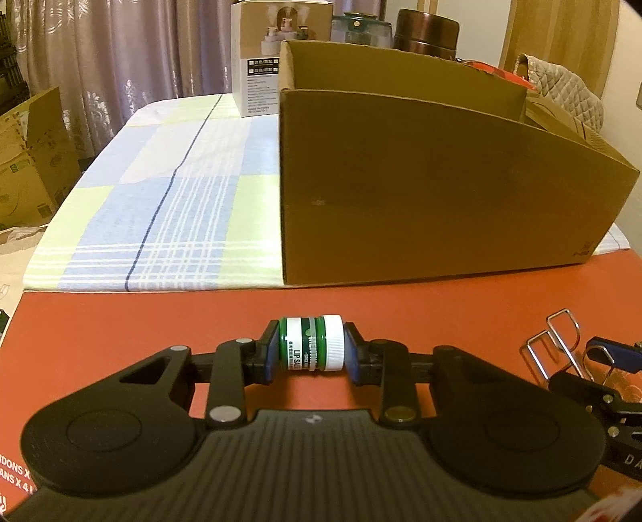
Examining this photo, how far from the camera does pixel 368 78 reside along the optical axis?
283mm

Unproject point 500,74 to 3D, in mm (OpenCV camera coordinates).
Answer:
(352, -339, 402)

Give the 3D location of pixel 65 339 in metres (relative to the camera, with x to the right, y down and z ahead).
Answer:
(-0.176, 0.060, 0.152)

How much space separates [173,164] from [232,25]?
0.25m

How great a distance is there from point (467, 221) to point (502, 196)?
2.8cm

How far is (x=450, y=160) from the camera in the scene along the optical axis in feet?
0.44

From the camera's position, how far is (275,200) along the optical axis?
10.41 inches

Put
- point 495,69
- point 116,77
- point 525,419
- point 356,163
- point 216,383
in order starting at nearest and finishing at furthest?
point 525,419 < point 216,383 < point 356,163 < point 495,69 < point 116,77

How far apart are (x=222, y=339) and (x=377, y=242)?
11.0cm

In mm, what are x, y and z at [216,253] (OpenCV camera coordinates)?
(-73, -2, 216)

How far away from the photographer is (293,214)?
0.506ft

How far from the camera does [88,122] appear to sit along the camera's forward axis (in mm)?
1082

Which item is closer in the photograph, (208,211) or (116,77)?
(208,211)

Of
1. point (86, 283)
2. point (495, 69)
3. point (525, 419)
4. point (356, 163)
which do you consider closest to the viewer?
point (525, 419)

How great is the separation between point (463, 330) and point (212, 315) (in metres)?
0.17

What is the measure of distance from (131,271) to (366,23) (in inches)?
17.11

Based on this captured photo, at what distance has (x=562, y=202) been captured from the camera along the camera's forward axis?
16.0cm

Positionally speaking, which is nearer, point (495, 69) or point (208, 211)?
point (208, 211)

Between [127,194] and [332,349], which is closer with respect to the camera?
[332,349]

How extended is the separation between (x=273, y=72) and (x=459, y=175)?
0.34m

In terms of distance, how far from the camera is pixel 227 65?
105.6cm

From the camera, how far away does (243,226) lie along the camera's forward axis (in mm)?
238

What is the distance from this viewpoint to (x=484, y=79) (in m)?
0.28
